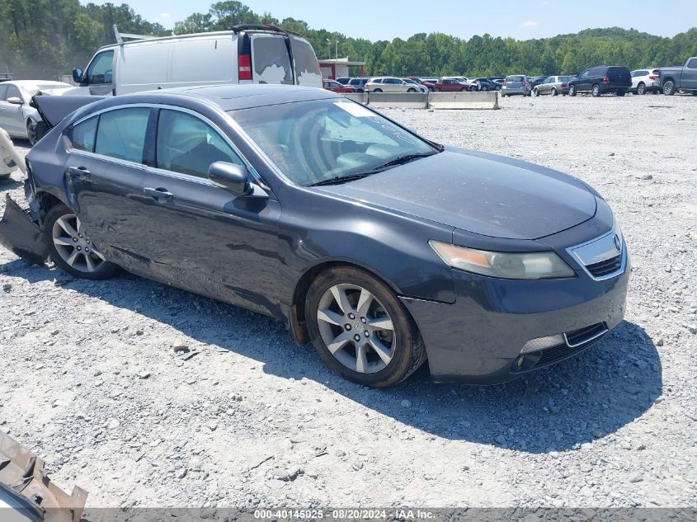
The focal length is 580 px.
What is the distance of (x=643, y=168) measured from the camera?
9.62 meters

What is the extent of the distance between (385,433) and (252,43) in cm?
847

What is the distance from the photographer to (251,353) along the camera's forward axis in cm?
394

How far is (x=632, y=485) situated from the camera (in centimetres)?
263

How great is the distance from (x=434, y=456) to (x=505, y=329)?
73 cm

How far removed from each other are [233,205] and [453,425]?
1.90 meters

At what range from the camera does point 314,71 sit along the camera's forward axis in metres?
11.8

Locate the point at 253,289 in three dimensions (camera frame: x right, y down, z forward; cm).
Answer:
(-62, 19, 379)

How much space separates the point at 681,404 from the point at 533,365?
892 mm

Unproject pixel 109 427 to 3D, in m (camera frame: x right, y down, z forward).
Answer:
(-1.33, 0.92, 3.23)

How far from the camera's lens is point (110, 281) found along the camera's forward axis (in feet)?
17.2

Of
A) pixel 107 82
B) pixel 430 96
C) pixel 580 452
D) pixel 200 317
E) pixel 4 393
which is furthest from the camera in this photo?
pixel 430 96

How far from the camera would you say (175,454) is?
9.78 ft

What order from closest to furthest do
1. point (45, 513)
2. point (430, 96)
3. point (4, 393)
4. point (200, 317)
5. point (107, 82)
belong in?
point (45, 513)
point (4, 393)
point (200, 317)
point (107, 82)
point (430, 96)

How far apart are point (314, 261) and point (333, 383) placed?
0.78m

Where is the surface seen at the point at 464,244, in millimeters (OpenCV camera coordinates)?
(601, -85, 3010)

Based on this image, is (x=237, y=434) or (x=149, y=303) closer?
(x=237, y=434)

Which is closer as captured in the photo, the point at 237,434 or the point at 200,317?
the point at 237,434

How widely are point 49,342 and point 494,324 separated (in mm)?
3174

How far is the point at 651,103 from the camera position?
25344mm

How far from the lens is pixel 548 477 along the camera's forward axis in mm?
2705

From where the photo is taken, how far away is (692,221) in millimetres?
6480

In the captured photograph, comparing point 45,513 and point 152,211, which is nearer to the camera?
point 45,513
